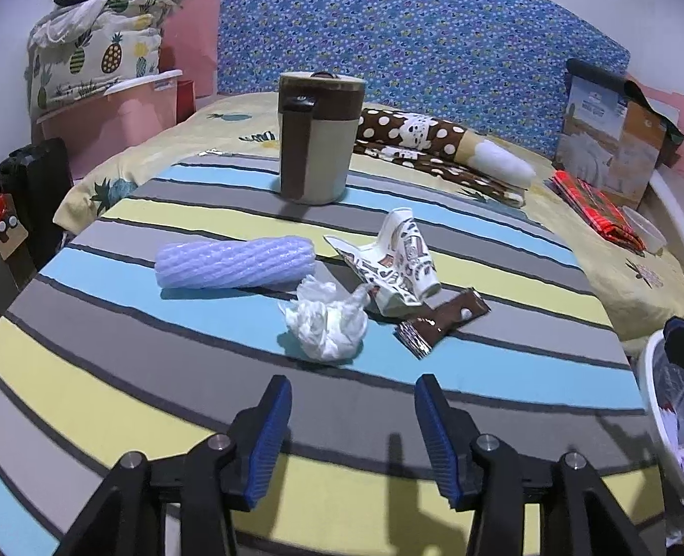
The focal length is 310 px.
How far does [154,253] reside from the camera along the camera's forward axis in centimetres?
23.3

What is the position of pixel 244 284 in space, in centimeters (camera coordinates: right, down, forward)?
(-6.6, 0.4, 20.5)

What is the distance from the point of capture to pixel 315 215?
0.308 meters

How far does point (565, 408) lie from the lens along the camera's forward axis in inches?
6.45

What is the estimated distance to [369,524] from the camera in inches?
4.28

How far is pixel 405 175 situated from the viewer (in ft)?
2.097

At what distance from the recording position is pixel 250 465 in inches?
2.69

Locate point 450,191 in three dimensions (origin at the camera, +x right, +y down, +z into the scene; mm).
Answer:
(227, -185, 615)

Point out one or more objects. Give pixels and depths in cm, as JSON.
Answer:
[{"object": "brown wrapper", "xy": [442, 323], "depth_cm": 19.9}, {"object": "crumpled white tissue", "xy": [326, 323], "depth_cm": 16.5}, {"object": "striped table", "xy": [103, 409], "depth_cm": 12.6}, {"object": "lilac foam sleeve", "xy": [235, 262], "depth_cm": 19.9}, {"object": "crushed patterned paper cup", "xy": [402, 267], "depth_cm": 21.9}]

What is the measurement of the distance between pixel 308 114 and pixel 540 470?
0.262 m

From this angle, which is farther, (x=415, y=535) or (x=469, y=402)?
(x=469, y=402)

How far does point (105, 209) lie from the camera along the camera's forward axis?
0.505 m

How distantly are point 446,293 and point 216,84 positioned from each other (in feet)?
4.933

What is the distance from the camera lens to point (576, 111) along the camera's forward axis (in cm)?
92.5

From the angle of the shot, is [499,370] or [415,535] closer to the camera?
[415,535]

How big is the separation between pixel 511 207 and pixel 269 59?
1.189 m

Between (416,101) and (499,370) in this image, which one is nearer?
(499,370)

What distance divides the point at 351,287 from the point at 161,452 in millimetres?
169
